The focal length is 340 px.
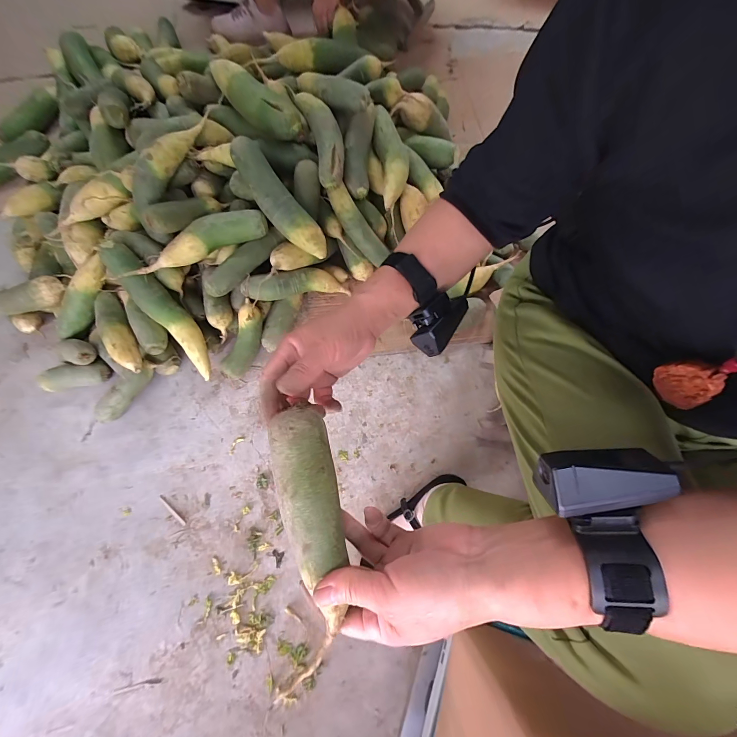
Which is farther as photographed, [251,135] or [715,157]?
[251,135]

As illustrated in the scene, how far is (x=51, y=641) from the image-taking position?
0.571 meters

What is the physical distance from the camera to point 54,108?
3.374ft

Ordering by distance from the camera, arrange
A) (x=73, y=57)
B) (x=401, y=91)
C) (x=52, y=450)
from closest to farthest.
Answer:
1. (x=52, y=450)
2. (x=401, y=91)
3. (x=73, y=57)

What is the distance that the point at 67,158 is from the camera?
0.796 meters

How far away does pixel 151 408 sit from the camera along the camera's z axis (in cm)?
71.3

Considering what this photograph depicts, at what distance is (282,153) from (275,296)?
11.39 inches

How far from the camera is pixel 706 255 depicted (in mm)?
186

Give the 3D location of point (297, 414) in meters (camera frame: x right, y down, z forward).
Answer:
(-0.054, 0.036, 0.256)

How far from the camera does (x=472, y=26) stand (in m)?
1.161

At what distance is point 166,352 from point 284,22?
1238mm

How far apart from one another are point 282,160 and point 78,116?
0.603m

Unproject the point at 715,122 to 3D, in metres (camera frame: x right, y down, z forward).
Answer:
(0.152, -0.108, 0.152)

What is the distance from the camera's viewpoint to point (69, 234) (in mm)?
690

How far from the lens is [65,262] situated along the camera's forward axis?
0.760 m

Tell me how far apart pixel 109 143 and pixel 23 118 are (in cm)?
61.7

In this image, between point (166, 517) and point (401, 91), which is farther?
point (401, 91)

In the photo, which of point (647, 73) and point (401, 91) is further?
point (401, 91)

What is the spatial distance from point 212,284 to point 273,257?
0.128m

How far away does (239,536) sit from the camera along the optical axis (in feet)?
2.049

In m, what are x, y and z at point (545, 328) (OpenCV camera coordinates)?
(0.184, -0.041, 0.355)

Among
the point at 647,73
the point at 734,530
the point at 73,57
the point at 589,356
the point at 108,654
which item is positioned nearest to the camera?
the point at 647,73

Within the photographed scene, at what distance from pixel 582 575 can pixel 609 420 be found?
15.0 centimetres
